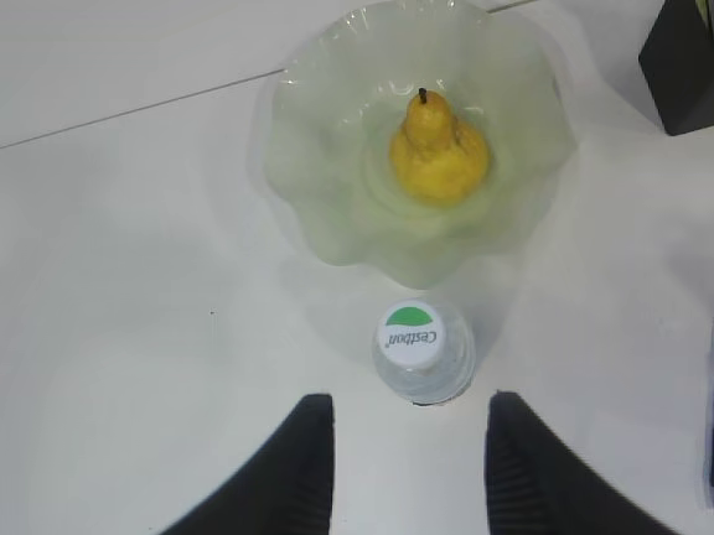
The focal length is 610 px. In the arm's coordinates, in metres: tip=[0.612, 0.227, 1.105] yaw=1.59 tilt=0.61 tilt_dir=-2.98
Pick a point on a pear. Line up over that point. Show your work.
Pear: at (438, 151)
Going straight down, the gripper lands at: (446, 428)
Offset right in the image ~ -0.002 m
Offset up in the image ~ 0.183 m
Image right, in the arm's axes = (cos(yaw), sin(yaw)) = (cos(1.59), sin(1.59)) = (-0.019, 1.000)
Image up, in the arm's axes = (-sin(yaw), cos(yaw)) = (-1.000, -0.019)
Move = offset right * image right + offset up * image up = -0.002 * (-0.019, 1.000) + 0.183 * (-1.000, -0.019) = (-0.183, -0.005) m
New position = tip + move = (0.612, 0.227) + (-0.183, -0.005) = (0.429, 0.222) m
Distance to move = sqrt((-0.183)**2 + (-0.005)**2) = 0.183 m
Lined up already (within 0.02 m)? 0.183 >= 0.02, so no
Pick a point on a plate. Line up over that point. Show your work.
Plate: at (324, 198)
Going straight down, the gripper lands at: (446, 428)
Offset right in the image ~ -0.090 m
Offset up in the image ~ 0.167 m
Image right, in the arm's axes = (cos(yaw), sin(yaw)) = (cos(1.59), sin(1.59)) = (-0.019, 1.000)
Image up, in the arm's axes = (-sin(yaw), cos(yaw)) = (-1.000, -0.019)
Move = offset right * image right + offset up * image up = -0.090 * (-0.019, 1.000) + 0.167 * (-1.000, -0.019) = (-0.165, -0.093) m
New position = tip + move = (0.612, 0.227) + (-0.165, -0.093) = (0.447, 0.134) m
Distance to move = sqrt((-0.165)**2 + (-0.093)**2) = 0.189 m
Lined up already (within 0.02 m)? 0.189 >= 0.02, so no
